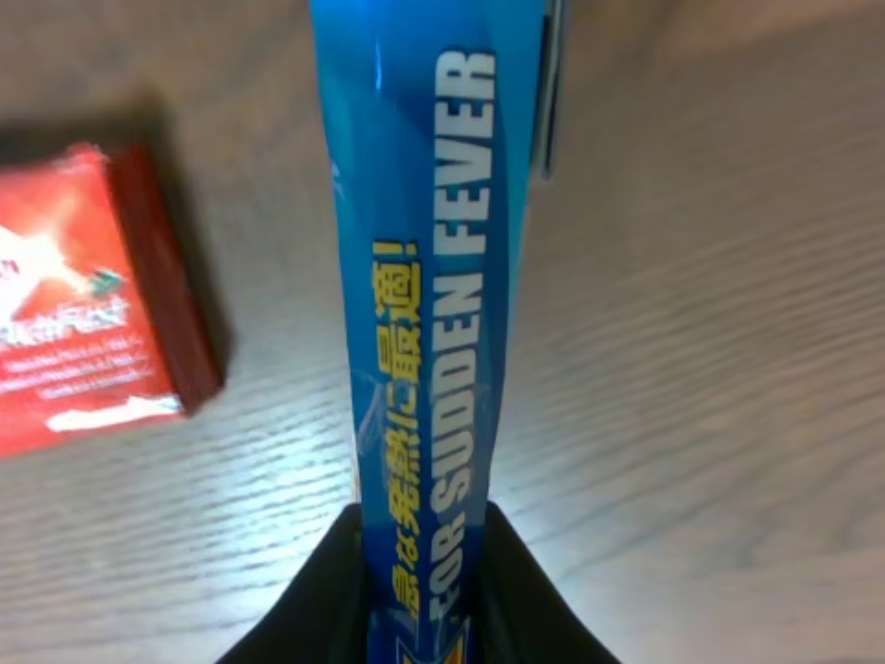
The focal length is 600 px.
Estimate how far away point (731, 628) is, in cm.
22.6
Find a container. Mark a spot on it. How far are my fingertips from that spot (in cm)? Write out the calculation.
Where the fingertips would meet: pixel (419, 549), depth ≈ 9.5 cm
Container: pixel (47, 301), depth ≈ 17.0 cm
Forward = object depth − fingertip depth = 17.0 − 9.5 = 7.5 cm
Right of the fingertips ≈ -10.7 cm
Down from the fingertips ≈ -4.3 cm
Distance = √(forward² + right² + down²) = √(7.5² + (-10.7)² + (-4.3)²) = 13.8 cm
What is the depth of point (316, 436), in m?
0.215
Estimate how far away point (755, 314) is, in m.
0.196
